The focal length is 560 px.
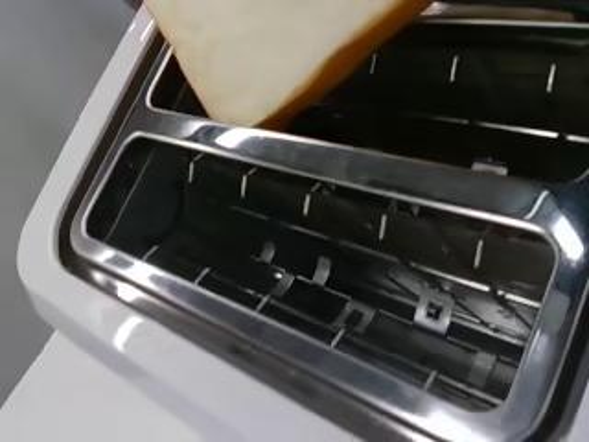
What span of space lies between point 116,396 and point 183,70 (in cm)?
30.2

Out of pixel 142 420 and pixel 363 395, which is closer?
pixel 363 395

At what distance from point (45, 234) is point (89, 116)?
0.149ft

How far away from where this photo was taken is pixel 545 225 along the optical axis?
4.41 inches

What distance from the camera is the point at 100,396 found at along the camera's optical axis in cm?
42.8

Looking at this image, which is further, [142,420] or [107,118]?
[142,420]

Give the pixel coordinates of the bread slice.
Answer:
(277, 46)

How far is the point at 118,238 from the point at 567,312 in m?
0.139

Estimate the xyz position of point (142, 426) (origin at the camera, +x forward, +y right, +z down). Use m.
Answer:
(0.392, -0.107, 0.143)

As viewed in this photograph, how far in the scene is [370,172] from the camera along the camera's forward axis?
0.138 meters

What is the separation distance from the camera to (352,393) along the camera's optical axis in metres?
0.118

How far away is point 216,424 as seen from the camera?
0.436 ft

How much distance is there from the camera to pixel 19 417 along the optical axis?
468 millimetres

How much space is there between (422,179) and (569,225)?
33 millimetres

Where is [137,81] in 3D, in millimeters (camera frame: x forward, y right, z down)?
(199, -57, -49)

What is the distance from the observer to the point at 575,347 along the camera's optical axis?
0.101 m

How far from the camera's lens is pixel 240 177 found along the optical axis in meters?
0.181

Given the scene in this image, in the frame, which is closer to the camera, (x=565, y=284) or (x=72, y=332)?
(x=565, y=284)
